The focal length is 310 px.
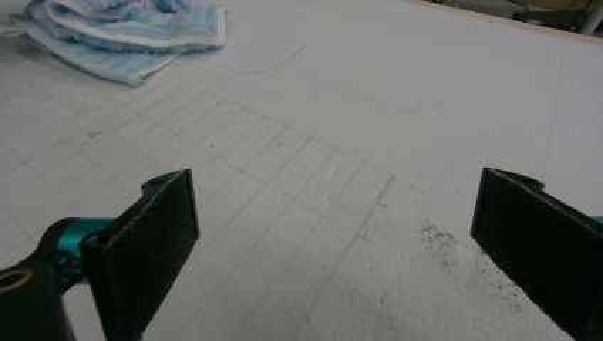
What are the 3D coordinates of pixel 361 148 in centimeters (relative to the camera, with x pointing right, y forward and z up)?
(3.9, 19.7, 1.4)

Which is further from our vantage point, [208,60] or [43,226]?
[208,60]

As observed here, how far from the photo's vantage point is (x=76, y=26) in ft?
0.858

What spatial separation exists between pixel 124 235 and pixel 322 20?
1.052 feet

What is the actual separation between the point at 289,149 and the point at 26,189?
0.153m

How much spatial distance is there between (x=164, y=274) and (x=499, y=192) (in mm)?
91

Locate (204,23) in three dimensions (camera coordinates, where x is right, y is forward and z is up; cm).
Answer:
(-9.1, 29.0, 13.9)

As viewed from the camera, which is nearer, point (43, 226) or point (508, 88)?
point (43, 226)

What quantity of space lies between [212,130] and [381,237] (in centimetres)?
13.0

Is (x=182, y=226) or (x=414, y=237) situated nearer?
(x=182, y=226)

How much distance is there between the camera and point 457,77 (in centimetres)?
25.3

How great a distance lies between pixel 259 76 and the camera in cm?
25.5

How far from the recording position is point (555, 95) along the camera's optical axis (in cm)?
23.5

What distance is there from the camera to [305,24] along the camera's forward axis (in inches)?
12.58

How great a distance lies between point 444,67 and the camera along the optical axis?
26.3 cm

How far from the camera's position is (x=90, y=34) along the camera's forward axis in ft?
0.863

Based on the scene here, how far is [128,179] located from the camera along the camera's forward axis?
180 mm
